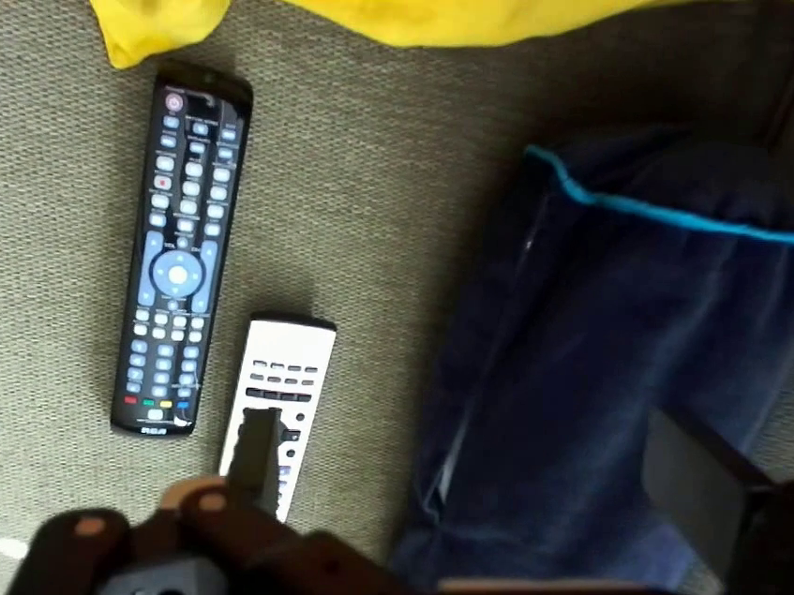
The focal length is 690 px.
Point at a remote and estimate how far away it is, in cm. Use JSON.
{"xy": [202, 96], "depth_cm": 33.1}
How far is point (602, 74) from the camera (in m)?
0.391
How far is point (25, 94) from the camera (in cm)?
33.9
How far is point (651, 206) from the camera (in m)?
0.311
